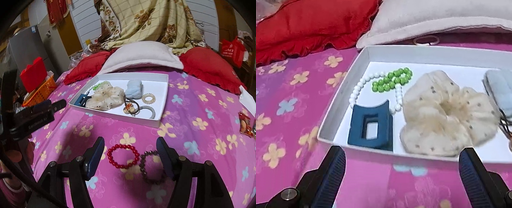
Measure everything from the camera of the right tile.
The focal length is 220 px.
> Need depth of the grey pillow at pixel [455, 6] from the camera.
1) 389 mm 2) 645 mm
1
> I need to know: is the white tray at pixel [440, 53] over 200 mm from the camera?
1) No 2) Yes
2
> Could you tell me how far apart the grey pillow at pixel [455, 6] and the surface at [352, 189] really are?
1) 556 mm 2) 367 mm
2
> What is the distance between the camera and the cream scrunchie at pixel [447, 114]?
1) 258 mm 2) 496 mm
1
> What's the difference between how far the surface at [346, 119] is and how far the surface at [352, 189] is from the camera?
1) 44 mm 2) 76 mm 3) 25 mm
2
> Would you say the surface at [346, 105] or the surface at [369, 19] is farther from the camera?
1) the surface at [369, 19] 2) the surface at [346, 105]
1
